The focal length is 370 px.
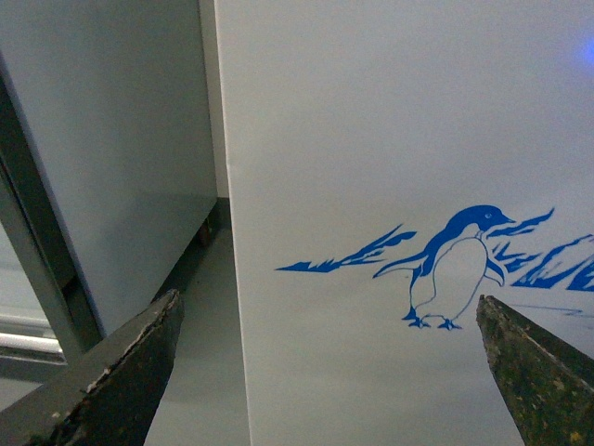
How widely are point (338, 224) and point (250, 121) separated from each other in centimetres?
9.1

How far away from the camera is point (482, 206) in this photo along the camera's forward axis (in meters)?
0.24

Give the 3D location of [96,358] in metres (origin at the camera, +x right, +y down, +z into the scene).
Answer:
(-0.039, 0.025, 0.071)

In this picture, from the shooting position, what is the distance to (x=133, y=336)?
0.254ft

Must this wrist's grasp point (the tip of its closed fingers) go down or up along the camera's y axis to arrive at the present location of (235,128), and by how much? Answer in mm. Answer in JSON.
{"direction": "up", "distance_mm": 83}

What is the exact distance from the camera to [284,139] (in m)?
0.23

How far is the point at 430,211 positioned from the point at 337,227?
0.206 ft

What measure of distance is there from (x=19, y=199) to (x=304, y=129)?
351 millimetres

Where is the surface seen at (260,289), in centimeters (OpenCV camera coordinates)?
(-2.9, 4.9, 29.7)

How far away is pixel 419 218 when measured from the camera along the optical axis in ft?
0.82

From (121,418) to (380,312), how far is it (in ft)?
0.79

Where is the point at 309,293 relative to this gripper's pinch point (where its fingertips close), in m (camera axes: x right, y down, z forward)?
(0.001, 0.029, 0.190)

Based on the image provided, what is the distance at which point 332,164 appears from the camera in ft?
0.77

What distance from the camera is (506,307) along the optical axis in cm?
9.0

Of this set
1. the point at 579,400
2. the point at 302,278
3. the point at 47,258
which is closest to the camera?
the point at 579,400

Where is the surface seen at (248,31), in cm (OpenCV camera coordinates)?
(-2.7, -11.0, 20.6)

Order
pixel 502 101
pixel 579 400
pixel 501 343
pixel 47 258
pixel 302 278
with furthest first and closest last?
1. pixel 47 258
2. pixel 302 278
3. pixel 502 101
4. pixel 501 343
5. pixel 579 400

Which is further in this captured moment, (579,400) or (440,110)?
(440,110)

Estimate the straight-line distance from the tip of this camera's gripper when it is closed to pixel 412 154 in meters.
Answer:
0.16

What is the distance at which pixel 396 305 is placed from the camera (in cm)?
28.5

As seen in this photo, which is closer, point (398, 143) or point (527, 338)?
point (527, 338)

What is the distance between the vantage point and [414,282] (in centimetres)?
27.7

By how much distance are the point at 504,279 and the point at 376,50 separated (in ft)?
0.60

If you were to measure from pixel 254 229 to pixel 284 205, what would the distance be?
31 mm

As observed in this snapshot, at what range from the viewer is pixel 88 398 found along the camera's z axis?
0.204 ft

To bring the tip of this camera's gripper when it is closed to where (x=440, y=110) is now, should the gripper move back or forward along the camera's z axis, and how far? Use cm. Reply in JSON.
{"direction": "forward", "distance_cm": 11.2}
